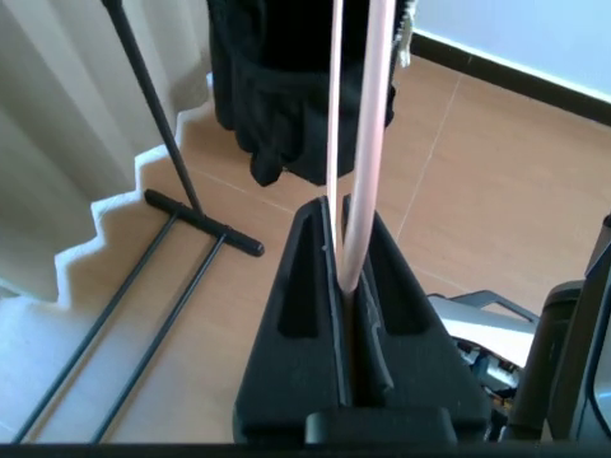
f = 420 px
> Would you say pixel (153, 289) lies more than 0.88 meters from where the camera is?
yes
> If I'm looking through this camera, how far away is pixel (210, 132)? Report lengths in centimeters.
roughly 138.3 centimeters
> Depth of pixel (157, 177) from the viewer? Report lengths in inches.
roughly 51.6 inches
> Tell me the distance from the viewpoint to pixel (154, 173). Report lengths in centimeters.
roughly 131.7 centimeters
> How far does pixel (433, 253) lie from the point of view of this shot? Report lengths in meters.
roughly 1.253 meters
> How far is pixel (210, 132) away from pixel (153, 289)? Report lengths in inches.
roughly 21.6 inches
